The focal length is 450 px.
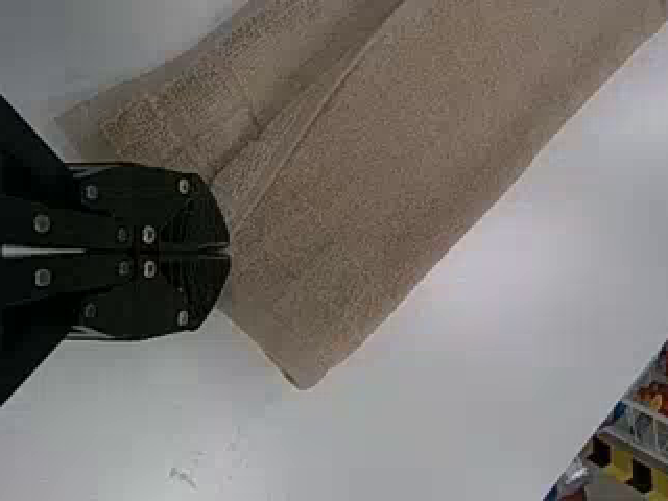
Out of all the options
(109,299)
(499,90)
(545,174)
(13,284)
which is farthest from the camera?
(545,174)

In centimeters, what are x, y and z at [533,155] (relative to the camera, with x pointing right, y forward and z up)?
(14.2, 30.9, 6.8)

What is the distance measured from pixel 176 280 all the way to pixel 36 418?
96 mm

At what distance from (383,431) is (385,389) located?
32mm

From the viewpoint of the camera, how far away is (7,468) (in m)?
0.205

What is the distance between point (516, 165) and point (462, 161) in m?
0.049

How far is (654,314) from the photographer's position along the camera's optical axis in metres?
0.487

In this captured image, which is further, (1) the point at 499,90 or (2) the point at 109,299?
(1) the point at 499,90

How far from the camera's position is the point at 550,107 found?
12.13 inches

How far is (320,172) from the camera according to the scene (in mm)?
240

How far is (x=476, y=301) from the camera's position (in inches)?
12.94

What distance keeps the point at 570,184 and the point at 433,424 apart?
22.3cm

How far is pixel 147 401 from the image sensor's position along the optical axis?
227mm

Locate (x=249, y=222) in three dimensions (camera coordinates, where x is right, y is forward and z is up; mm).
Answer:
(-41, 230, 14)

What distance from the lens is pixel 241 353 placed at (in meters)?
0.246

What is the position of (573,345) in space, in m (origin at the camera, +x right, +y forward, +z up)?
(0.227, 0.409, -0.091)

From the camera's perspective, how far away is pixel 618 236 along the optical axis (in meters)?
0.412

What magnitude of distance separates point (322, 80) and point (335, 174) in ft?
0.157

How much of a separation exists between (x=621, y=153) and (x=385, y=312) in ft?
0.948

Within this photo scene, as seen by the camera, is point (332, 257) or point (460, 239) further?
point (460, 239)

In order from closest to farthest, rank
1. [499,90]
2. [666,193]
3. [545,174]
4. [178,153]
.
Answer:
1. [178,153]
2. [499,90]
3. [545,174]
4. [666,193]

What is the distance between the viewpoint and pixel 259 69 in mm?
218

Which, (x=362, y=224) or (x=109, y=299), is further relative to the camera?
(x=362, y=224)
